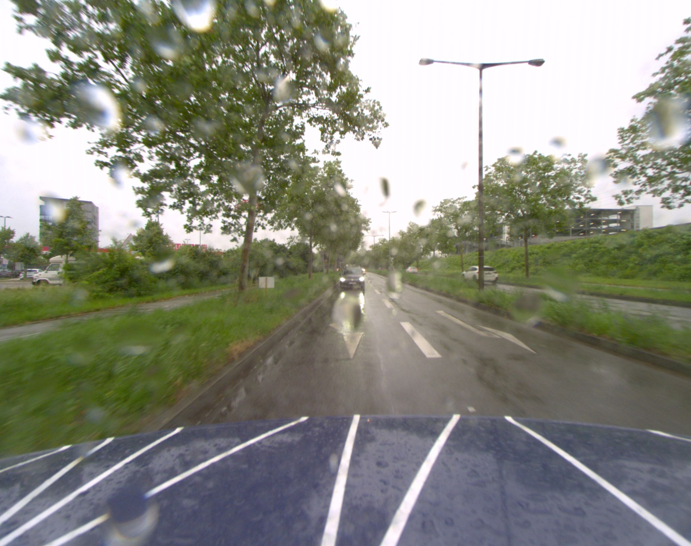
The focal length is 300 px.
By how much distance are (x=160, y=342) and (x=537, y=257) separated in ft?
175

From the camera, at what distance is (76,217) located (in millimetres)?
20408

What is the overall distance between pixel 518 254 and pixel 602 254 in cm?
2054

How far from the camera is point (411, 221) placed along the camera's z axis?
70725 mm

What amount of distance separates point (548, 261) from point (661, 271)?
59.5 ft

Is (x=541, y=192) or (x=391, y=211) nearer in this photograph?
(x=541, y=192)

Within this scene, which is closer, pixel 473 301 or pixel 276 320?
pixel 276 320

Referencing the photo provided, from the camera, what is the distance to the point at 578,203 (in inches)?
865

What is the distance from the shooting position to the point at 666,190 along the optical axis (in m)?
12.6

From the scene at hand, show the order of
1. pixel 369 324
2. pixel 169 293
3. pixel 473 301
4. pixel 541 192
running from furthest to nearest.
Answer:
pixel 541 192 → pixel 169 293 → pixel 473 301 → pixel 369 324

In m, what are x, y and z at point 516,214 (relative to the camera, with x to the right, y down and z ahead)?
(14.57, -4.99, 24.34)

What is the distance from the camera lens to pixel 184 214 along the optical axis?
11863 millimetres

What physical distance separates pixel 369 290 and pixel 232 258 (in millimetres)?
13608

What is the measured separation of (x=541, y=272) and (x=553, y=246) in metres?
11.7

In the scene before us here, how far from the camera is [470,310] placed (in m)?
10.4

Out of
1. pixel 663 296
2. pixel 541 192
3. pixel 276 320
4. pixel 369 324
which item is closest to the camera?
pixel 276 320

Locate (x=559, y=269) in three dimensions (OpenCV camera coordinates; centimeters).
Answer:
(2716, -39, 3616)

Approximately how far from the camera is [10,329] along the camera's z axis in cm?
868

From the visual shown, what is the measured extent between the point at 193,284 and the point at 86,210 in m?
8.82

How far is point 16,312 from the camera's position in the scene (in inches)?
395

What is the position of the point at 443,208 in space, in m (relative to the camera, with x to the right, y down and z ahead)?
(13.69, -8.91, 40.28)

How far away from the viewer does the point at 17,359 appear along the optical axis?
3.81 m

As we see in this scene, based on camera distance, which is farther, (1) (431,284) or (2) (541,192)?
(2) (541,192)
